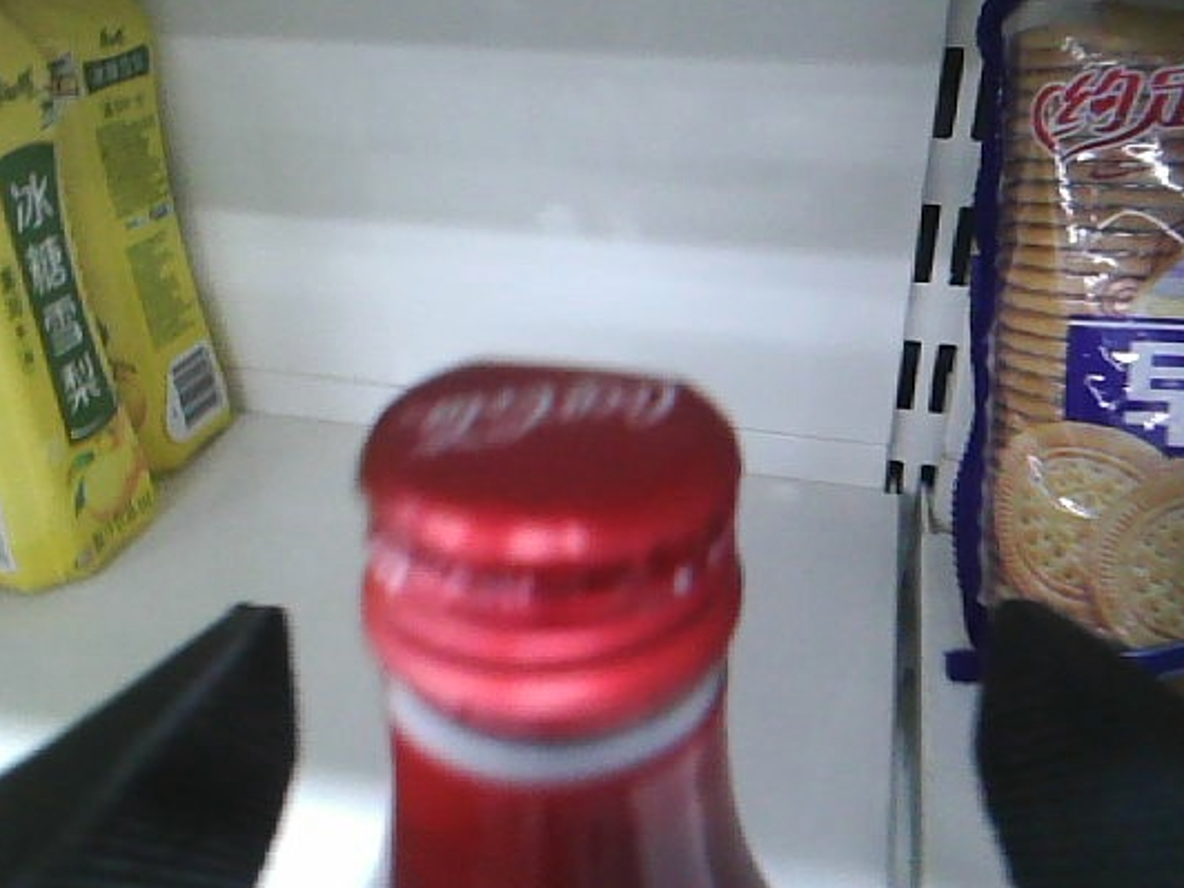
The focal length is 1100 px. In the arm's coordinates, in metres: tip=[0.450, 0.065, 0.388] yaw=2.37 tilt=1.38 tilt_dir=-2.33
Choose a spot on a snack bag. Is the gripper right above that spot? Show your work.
Snack bag: pixel (38, 477)
Spot straight below the gripper: (641, 680)
Gap right in the image ~ -0.185 m
Gap up in the image ~ 0.189 m
Image right, in the arm's axes = (cos(yaw), sin(yaw)) = (cos(2.37), sin(2.37)) = (-0.717, 0.697)
Image up, in the arm's axes = (-sin(yaw), cos(yaw)) = (-0.697, -0.717)
Move = gap right * image right + gap up * image up = -0.185 * (-0.717, 0.697) + 0.189 * (-0.697, -0.717) = (0.001, -0.264) m
Goal = tip + move = (0.450, 0.065) + (0.001, -0.264) = (0.451, -0.199) m
Distance to move = sqrt(0.001**2 + (-0.264)**2) = 0.264 m
Lined up (within 0.02 m)? 0.264 >= 0.02, so no
